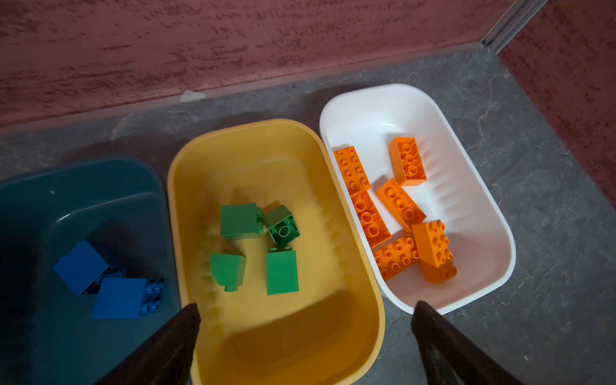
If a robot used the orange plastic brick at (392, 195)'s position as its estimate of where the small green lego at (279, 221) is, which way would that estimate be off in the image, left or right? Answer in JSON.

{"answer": "right"}

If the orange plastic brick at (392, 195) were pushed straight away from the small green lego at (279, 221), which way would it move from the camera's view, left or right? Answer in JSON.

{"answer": "right"}

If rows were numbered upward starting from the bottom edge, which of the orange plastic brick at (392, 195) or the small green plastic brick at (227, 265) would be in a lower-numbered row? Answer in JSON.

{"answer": "the small green plastic brick"}

